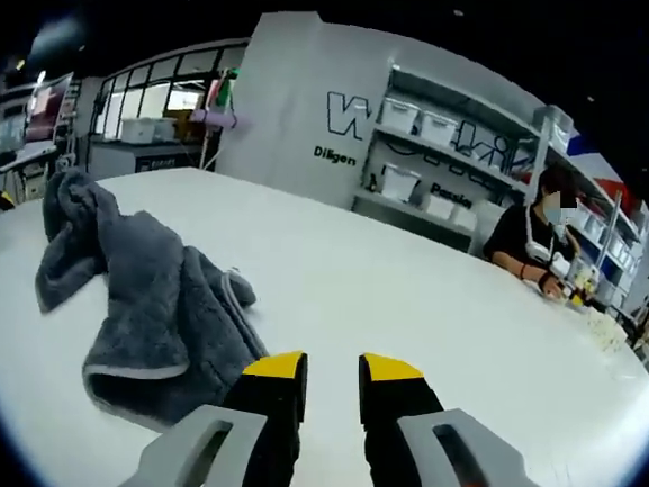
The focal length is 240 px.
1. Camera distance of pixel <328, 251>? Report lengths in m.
0.477 m
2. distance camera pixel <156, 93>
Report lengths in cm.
311.3 cm
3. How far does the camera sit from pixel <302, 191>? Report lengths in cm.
256.0 cm
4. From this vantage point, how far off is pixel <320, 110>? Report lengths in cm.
225.4 cm
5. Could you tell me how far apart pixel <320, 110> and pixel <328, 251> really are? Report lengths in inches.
89.7 in
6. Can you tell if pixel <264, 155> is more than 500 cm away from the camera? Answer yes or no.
no
